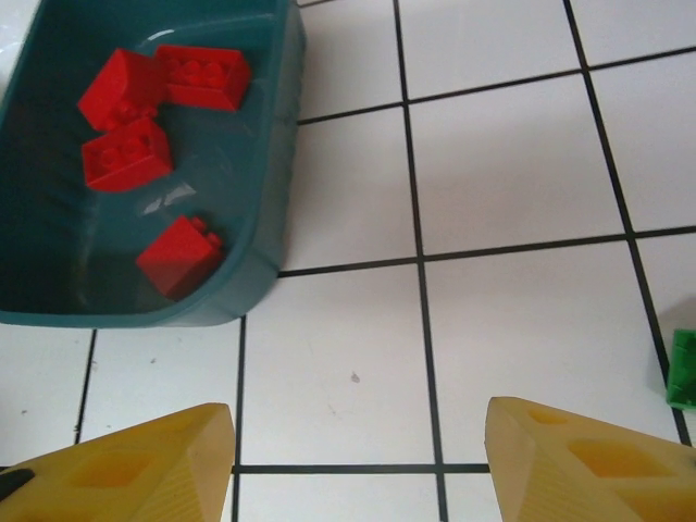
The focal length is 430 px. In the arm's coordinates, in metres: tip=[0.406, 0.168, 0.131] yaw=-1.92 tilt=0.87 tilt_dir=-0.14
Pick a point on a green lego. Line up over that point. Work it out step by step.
Green lego: pixel (682, 369)
Going straight down, the gripper lands at: (418, 431)
Offset right in the picture ≈ 0.109 m
Offset up in the picture ≈ 0.022 m
Picture right, in the arm's axes = (cos(yaw), sin(yaw)) = (cos(-1.92), sin(-1.92)) = (-0.342, -0.940)
Picture up, in the arm's axes = (-sin(yaw), cos(yaw)) = (0.940, -0.342)
Move = offset right · picture right + offset up · picture up = 0.109 · (-0.342, -0.940) + 0.022 · (0.940, -0.342) = (-0.017, -0.110) m
Goal = tip + move = (0.406, 0.168) + (-0.017, -0.110) = (0.389, 0.058) m
Length of the move = √((-0.017)² + (-0.110)²) = 0.111 m
Lined up before moving (within 0.02 m)? 0.111 ≥ 0.02, so no
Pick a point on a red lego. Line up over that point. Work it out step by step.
Red lego: pixel (209, 78)
Going straight down, the gripper lands at: (418, 431)
Offset right in the picture ≈ -0.111 m
Offset up in the picture ≈ 0.206 m
Picture right, in the arm's axes = (cos(yaw), sin(yaw)) = (cos(-1.92), sin(-1.92)) = (-0.342, -0.940)
Picture up, in the arm's axes = (-sin(yaw), cos(yaw)) = (0.940, -0.342)
Move = offset right · picture right + offset up · picture up = -0.111 · (-0.342, -0.940) + 0.206 · (0.940, -0.342) = (0.232, 0.034) m
Goal = tip + move = (0.406, 0.168) + (0.232, 0.034) = (0.638, 0.202) m
Length of the move = √(0.232² + 0.034²) = 0.234 m
Lined up before moving (within 0.02 m)? 0.234 ≥ 0.02, so no
